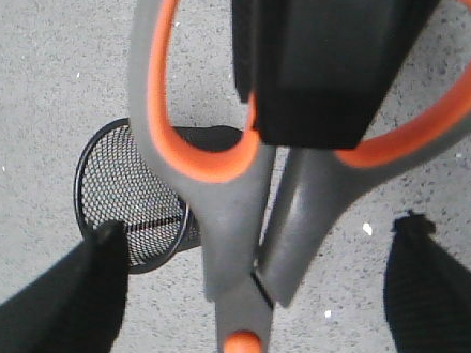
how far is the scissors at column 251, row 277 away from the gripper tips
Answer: The separation between the fingertips and the scissors at column 251, row 277 measures 1.2 centimetres.
